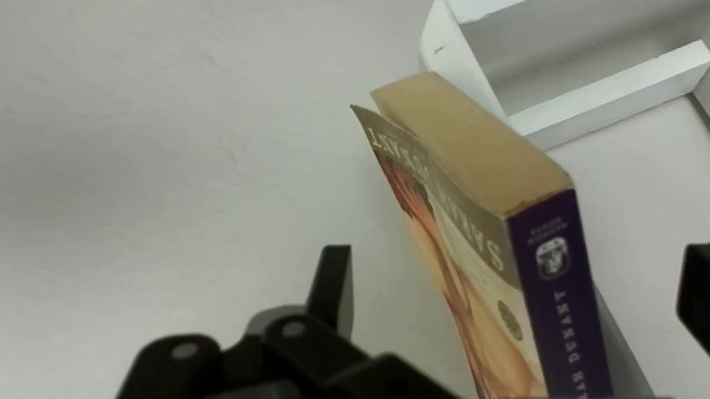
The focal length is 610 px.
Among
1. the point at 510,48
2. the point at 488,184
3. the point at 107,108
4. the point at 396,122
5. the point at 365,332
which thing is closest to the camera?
the point at 488,184

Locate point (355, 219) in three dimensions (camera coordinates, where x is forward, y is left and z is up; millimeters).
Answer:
(450, -1, -15)

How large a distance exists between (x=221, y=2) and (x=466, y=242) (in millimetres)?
395

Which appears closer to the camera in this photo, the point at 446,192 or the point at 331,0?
the point at 446,192

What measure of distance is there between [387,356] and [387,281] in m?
0.338

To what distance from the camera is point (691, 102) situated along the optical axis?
0.451 metres

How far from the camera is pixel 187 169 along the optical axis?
1.543 feet

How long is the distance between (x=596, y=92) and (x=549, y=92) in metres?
0.060

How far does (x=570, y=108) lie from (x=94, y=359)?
1.206ft

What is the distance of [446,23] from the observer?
0.888 ft

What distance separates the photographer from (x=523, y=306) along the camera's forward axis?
15.8 centimetres

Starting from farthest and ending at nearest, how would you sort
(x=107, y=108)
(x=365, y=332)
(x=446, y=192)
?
(x=107, y=108) > (x=365, y=332) > (x=446, y=192)

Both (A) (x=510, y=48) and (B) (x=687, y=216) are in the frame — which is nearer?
(A) (x=510, y=48)

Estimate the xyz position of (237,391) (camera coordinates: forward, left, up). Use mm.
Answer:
(113, 21, -34)

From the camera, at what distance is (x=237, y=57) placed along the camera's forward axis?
49.5cm

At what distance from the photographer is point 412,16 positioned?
0.496 meters

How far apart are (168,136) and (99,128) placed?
5.4 centimetres

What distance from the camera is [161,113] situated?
485mm

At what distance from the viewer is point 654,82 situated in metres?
0.407

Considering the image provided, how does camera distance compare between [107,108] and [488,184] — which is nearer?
[488,184]

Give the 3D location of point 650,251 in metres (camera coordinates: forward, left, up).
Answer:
(0.424, -0.212, -0.037)

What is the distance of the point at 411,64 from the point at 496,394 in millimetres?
300

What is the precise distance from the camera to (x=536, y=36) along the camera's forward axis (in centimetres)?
30.0
